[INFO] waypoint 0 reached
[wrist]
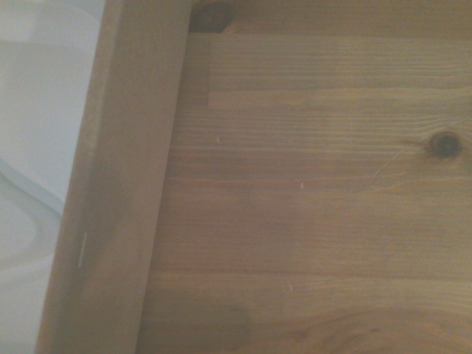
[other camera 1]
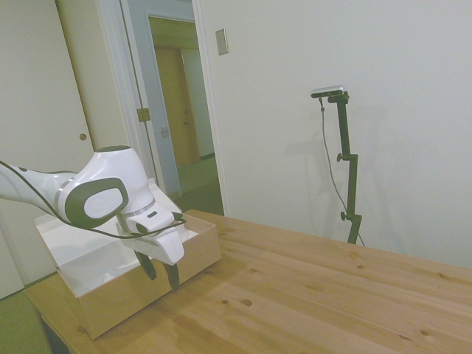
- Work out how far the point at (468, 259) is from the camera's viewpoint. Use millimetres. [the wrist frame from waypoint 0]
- 221 mm from the camera.
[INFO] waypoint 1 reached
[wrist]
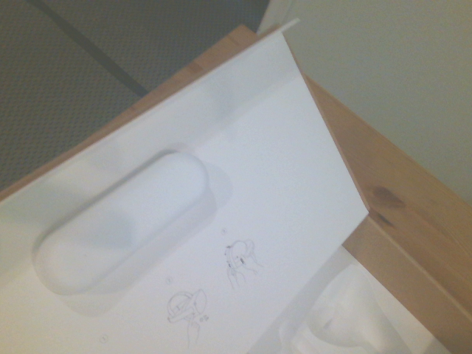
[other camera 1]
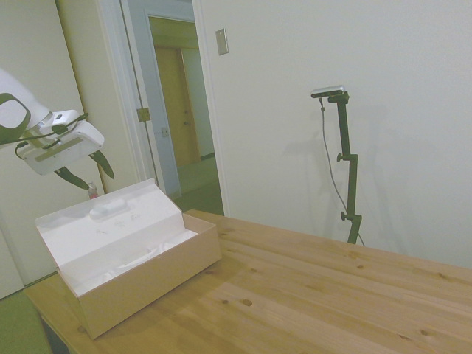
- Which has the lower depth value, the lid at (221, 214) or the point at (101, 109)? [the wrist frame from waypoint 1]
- The lid at (221, 214) is closer.
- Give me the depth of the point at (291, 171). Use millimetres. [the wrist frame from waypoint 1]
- I'd say 387 mm.
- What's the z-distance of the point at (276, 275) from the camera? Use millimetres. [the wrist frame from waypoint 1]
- Looks like 371 mm.
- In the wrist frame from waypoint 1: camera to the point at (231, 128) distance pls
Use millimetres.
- About 352 mm.
